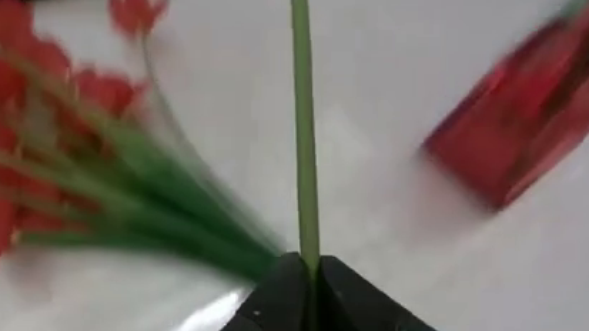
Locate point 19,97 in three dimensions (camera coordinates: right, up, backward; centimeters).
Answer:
(-10.9, 2.7, -17.8)

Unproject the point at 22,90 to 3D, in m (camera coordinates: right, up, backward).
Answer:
(-0.108, 0.030, -0.179)

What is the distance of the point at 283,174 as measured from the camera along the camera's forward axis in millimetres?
232

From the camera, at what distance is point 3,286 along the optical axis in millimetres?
185

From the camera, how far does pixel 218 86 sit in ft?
0.828

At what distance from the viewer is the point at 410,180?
242 mm

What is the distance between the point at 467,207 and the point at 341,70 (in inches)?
4.02

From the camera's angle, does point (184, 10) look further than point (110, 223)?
Yes

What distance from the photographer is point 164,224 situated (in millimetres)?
191

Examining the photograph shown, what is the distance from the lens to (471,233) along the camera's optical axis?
23.3 cm

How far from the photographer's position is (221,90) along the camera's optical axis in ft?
0.825

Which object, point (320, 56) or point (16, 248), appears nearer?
point (16, 248)

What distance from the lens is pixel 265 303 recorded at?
7.7 cm

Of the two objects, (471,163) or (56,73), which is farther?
(471,163)

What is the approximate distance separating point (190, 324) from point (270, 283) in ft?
0.388

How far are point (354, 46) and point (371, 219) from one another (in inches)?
4.32

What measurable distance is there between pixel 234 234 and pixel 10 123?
101 mm

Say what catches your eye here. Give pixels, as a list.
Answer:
- thin green stem (300, 109)
